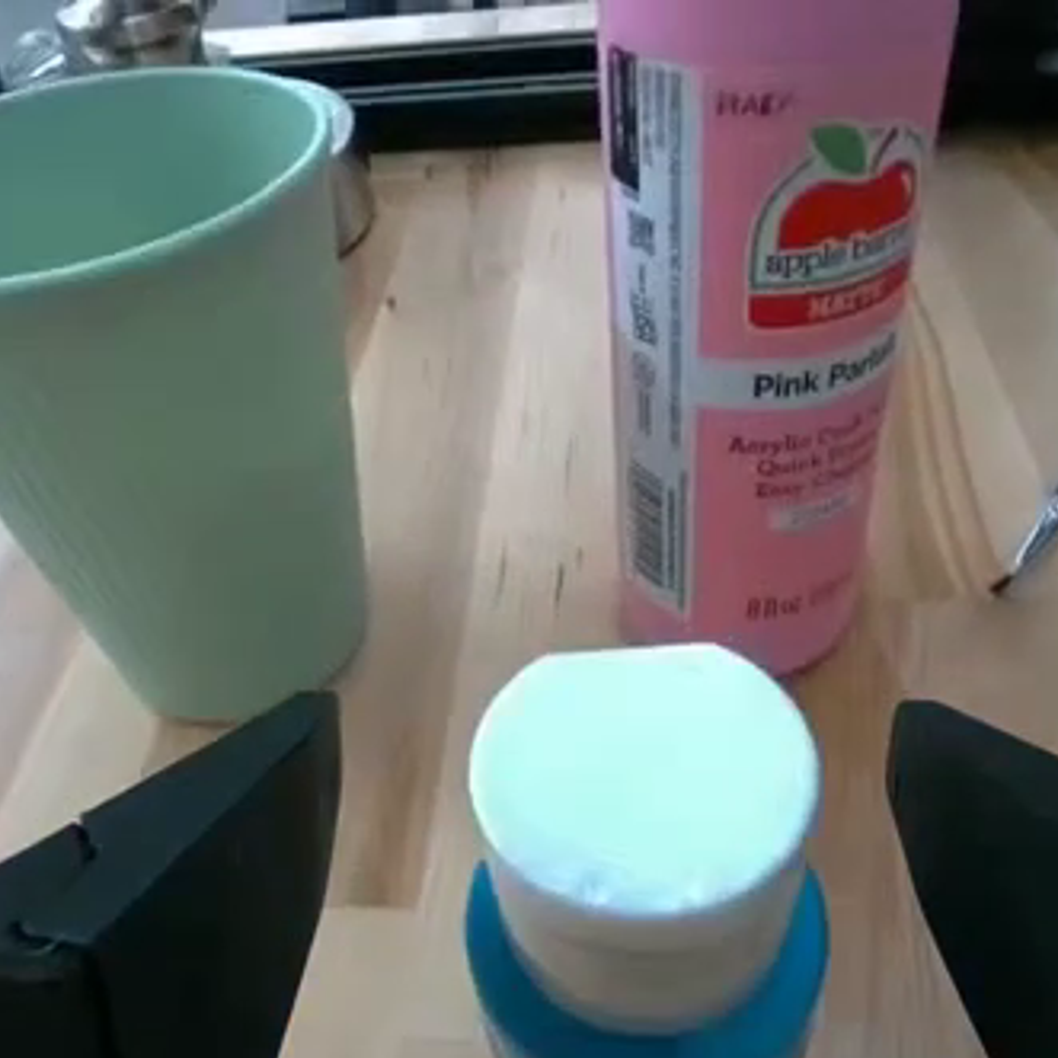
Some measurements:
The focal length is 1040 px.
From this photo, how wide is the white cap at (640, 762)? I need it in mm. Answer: The white cap at (640, 762) is approximately 23 mm in width.
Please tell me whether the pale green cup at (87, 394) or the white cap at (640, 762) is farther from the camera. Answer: Looking at the pale green cup at (87, 394) and the white cap at (640, 762), the one further back is the pale green cup.
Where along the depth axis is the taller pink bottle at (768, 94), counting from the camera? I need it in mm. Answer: The distance from the camera to the taller pink bottle at (768, 94) comes out to 131 mm.
